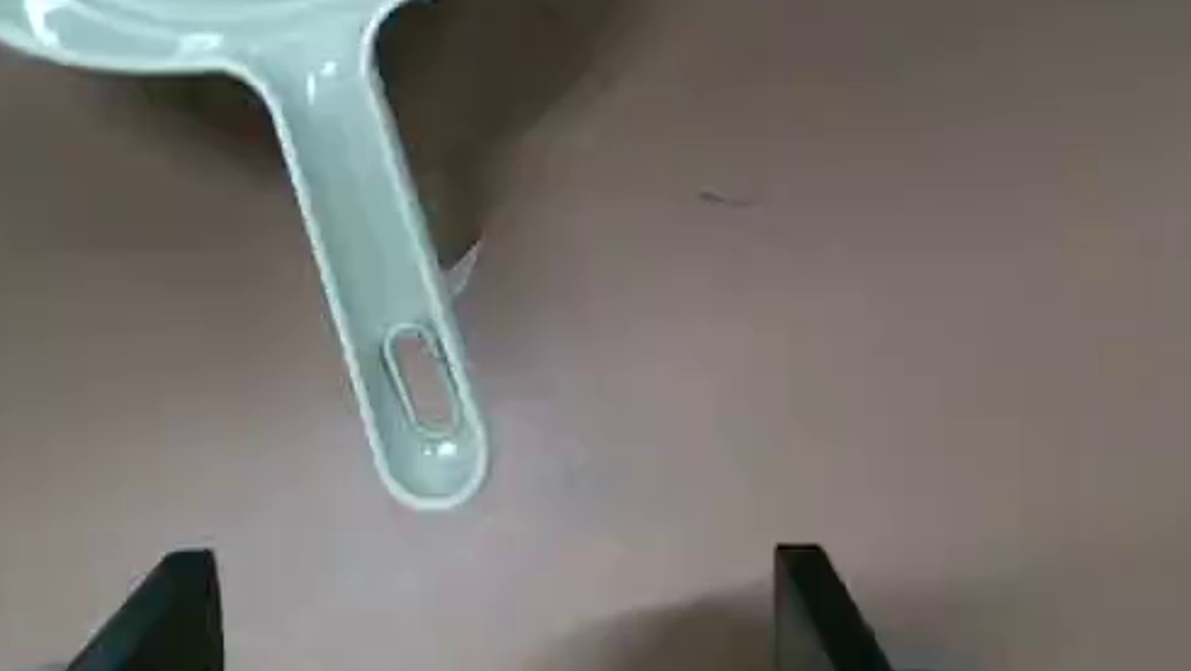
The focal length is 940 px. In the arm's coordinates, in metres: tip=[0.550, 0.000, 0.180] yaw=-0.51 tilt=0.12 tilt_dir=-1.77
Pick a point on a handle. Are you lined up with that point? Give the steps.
Handle: at (319, 81)
Going straight down, the gripper lands at: (516, 271)
Error right in the picture ~ -0.053 m
Error up in the picture ~ 0.069 m
Picture right, in the arm's axes = (cos(yaw), sin(yaw)) = (cos(-0.51), sin(-0.51)) = (0.873, -0.488)
Picture up, in the arm's axes = (-sin(yaw), cos(yaw)) = (0.488, 0.873)
Move = error right * picture right + error up * picture up = -0.053 * (0.873, -0.488) + 0.069 * (0.488, 0.873) = (-0.013, 0.086) m
New position = tip + move = (0.550, 0.000) + (-0.013, 0.086) = (0.537, 0.086) m
Distance to move = sqrt((-0.013)**2 + 0.086**2) = 0.087 m
Lined up (within 0.02 m)? 0.087 >= 0.02, so no
